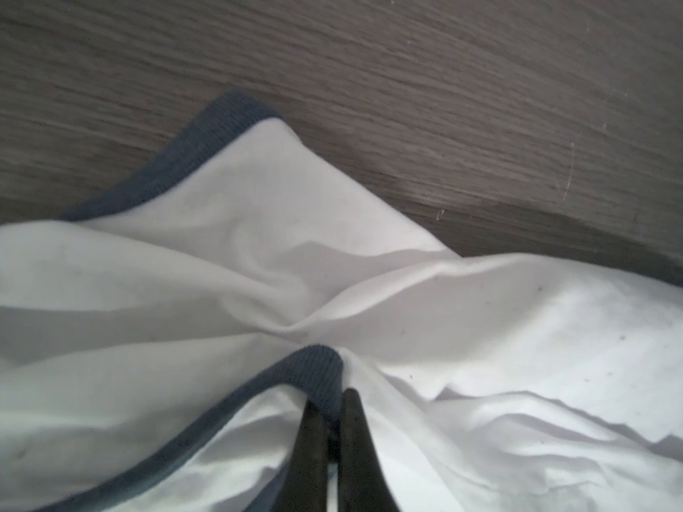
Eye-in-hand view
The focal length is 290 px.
The photo places the surface at (169,29) at a depth of 94mm.
The distance from the camera to the surface at (267,468) is 108mm.
Measured from the camera, the farther of the surface at (536,77) and the surface at (404,61) is the surface at (536,77).
The surface at (22,45) and the surface at (169,29) are 44mm apart.
The surface at (579,199) appears at a camera distance of 164mm.
Measured from the camera, the surface at (22,45) is 83mm away.
In this image, the depth of the surface at (576,464) is roughly 155mm.
In the real scene, the surface at (267,468) and the surface at (404,61) are separated by 162mm, point to point.
